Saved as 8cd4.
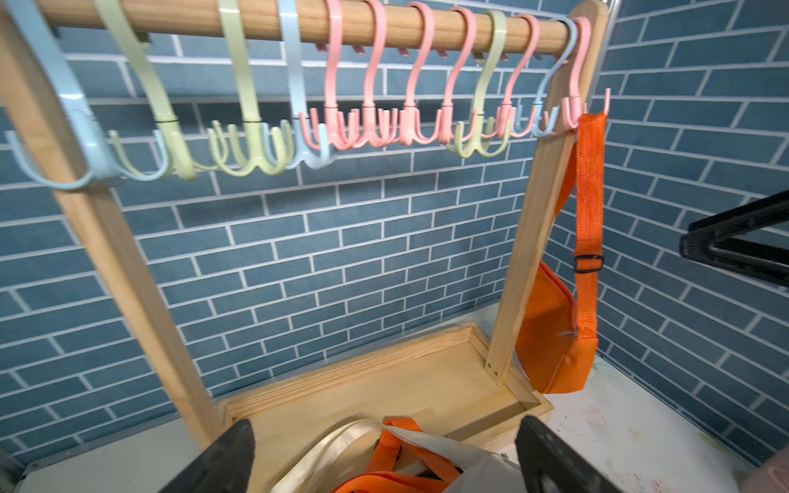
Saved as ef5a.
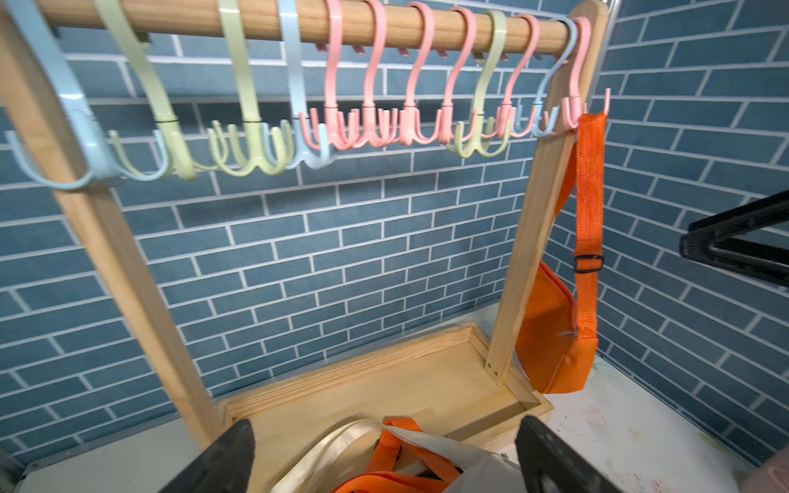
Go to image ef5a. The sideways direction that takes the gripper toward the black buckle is right.
